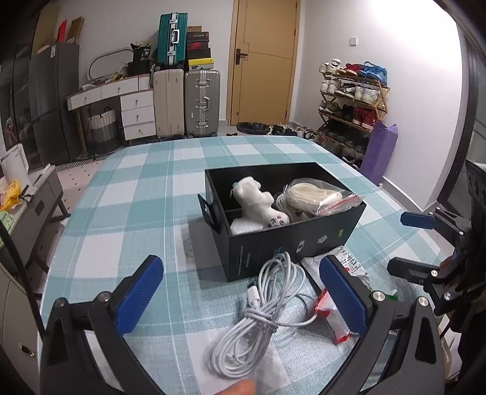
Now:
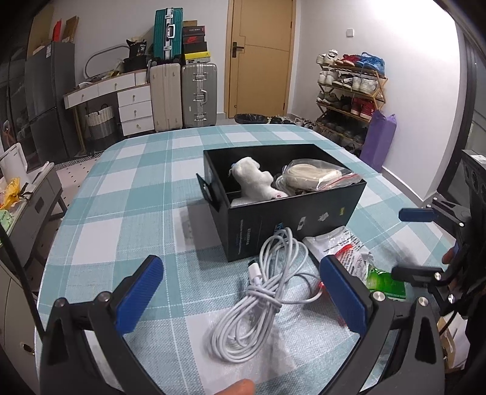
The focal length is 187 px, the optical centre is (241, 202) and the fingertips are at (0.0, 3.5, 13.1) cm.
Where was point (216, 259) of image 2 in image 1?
[216, 279]
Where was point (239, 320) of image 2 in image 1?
[238, 340]
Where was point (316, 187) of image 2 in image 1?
[316, 211]
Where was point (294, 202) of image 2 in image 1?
[293, 227]
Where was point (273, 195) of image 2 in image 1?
[273, 216]
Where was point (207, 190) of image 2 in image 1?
[208, 211]
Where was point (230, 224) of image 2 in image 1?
[230, 249]
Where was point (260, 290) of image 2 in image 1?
[258, 313]
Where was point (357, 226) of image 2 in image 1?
[356, 245]
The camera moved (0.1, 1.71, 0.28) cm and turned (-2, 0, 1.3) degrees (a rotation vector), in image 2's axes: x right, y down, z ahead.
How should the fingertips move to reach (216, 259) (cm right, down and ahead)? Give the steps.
Match in image 1: (216, 279)
Lens distortion: too large to triangulate
Depth ≈ 18.9 cm
Right of the camera ≈ -2.6 cm
Down from the camera ≈ 5.9 cm
Offset = (right, down, depth) - fingertips = (-2.6, 5.9, 18.9) - (0.0, 3.5, 13.1) = (-2.6, 2.4, 5.8) cm
Is that point where the fingertips would close? no
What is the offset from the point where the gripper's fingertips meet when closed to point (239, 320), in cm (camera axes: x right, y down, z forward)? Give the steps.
Match in image 1: (238, 340)
Lens distortion: too large to triangulate
Depth ≈ 12.1 cm
Right of the camera ≈ -0.1 cm
Down from the camera ≈ 8.9 cm
Offset = (right, down, depth) - fingertips = (-0.1, 8.9, 12.1) - (0.0, 3.5, 13.1) = (-0.1, 5.4, -1.0) cm
Is that point where the fingertips would close? no
